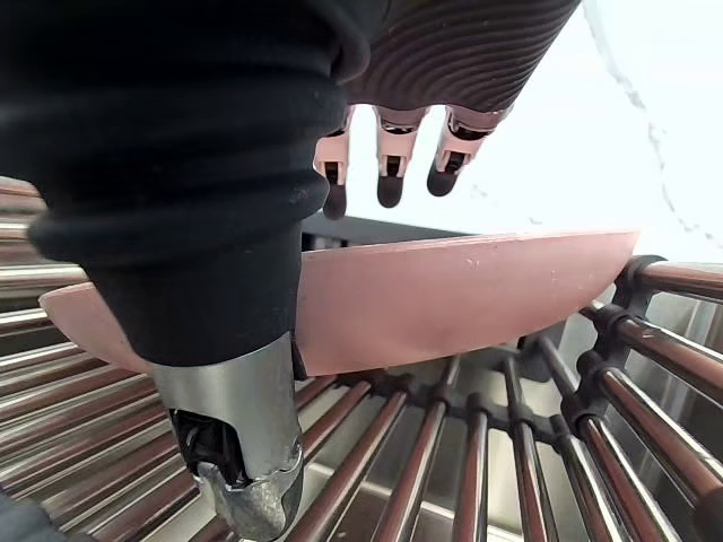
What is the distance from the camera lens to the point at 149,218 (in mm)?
42

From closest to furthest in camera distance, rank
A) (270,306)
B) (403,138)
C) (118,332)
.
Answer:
(270,306) < (118,332) < (403,138)

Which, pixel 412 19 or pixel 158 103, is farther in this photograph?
pixel 412 19

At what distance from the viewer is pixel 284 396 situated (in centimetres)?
6.9

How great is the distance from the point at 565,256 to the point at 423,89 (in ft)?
0.215

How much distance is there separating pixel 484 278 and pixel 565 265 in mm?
30

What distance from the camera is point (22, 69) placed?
3.6 cm

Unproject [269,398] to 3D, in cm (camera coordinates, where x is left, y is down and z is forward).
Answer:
(1.6, 2.2, 6.6)

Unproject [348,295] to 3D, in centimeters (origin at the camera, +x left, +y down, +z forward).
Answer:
(0.1, 0.3, 8.9)

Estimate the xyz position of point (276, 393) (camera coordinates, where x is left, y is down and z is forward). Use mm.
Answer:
(15, 21, 67)

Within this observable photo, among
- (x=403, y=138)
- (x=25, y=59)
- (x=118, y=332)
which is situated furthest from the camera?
(x=403, y=138)

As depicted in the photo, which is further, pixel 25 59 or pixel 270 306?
pixel 270 306

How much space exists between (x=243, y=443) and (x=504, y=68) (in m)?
0.093

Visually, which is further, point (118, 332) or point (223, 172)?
point (118, 332)

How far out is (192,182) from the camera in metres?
0.043

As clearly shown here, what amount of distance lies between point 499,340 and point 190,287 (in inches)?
3.73

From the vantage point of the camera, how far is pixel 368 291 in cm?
8.9

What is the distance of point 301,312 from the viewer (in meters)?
0.087

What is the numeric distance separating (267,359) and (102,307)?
70mm

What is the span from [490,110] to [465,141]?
0.047 m

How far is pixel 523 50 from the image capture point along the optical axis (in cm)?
6.8

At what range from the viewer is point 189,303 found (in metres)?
0.050

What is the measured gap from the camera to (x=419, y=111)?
9.8 cm
